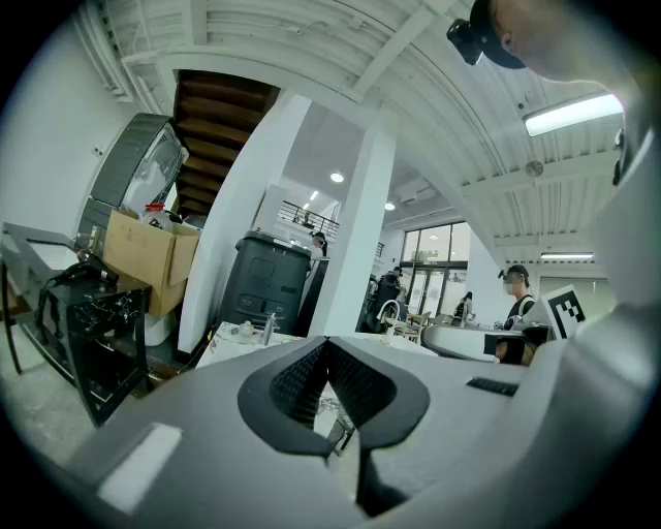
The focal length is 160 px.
<question>Is the surface at (459, 299) further back in the scene than the surface at (281, 315)? (Y/N)</question>
<answer>Y</answer>
<question>Would you say the surface at (455, 167) sits under 0.75 metres away from the camera? (Y/N)</question>
<answer>N</answer>
<question>Estimate, in the real 3D scene, the distance from the surface at (281, 315) to the surface at (459, 299). Answer in a sentence.</question>
<answer>The distance separating the surface at (281, 315) and the surface at (459, 299) is roughly 5.993 metres.</answer>
<question>Which is at a greater distance from the camera, the surface at (409, 145) or the surface at (403, 345)? Answer in a sentence.</question>
<answer>Of the surface at (409, 145) and the surface at (403, 345), the one farther from the camera is the surface at (409, 145).</answer>
